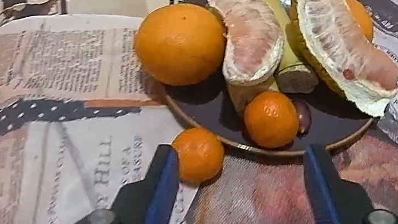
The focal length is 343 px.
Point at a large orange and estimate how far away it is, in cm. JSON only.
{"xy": [182, 43], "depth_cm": 22.0}
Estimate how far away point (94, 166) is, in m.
0.194
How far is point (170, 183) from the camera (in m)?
0.103
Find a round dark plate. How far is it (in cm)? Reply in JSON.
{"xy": [332, 132], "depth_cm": 24.0}
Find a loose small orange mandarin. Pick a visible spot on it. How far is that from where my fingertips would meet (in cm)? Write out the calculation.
Where the fingertips would meet: at (242, 156), depth: about 13.1 cm
Loose small orange mandarin: at (199, 154), depth: about 19.7 cm
Ahead = object depth - fingertip depth = 19.7 - 13.1 = 6.6 cm
Right of the fingertips: about -2.6 cm
Down from the fingertips: about 1.7 cm
Straight-line distance = sqrt(ahead^2 + right^2 + down^2) = sqrt(6.6^2 + (-2.6)^2 + 1.7^2) = 7.3 cm
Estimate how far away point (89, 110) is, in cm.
22.4
